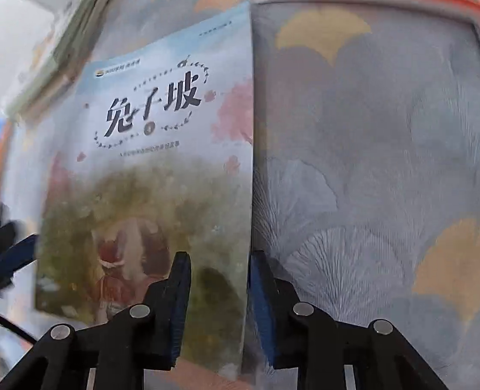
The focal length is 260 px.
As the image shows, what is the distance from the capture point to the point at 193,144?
13.5cm

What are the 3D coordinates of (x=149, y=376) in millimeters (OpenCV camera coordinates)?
(-49, 105, 120)

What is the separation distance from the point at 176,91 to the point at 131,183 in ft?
0.21

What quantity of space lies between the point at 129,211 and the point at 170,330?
0.09m

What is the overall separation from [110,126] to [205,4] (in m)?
0.12

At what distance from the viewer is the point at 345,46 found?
107mm

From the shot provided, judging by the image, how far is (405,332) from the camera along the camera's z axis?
0.08 meters

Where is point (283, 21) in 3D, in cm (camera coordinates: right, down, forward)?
(2.7, -9.5, 12.3)

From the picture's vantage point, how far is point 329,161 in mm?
103

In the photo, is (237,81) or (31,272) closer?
(237,81)

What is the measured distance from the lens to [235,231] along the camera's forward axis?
0.12m

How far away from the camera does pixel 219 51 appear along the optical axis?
0.14m

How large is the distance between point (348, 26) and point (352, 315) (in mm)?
133

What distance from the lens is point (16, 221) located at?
23.6 centimetres

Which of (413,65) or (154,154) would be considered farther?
(154,154)

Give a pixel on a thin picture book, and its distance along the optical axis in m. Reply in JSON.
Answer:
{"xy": [148, 146], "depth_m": 0.148}

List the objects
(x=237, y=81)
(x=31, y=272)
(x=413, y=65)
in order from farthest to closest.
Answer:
(x=31, y=272)
(x=237, y=81)
(x=413, y=65)

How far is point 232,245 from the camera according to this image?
4.58 inches
